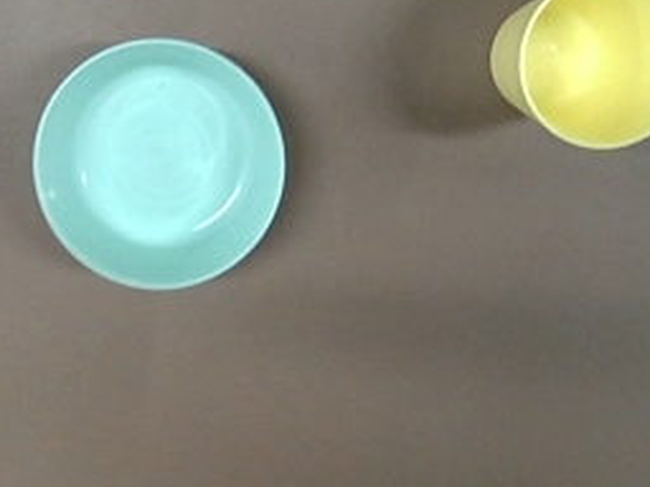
[request] To slide the mint-green bowl at (156, 140) away from the centre of the photo, which side of it should you push on, left or right?
[reply] right
[request] After a vertical flip (top swapped with bottom), which half of the image would the yellow cup at (595, 57) be in, left or right?
[reply] right
[request] Would the test x > width / 2 evaluate to true for the yellow cup at (595, 57)?
[reply] yes
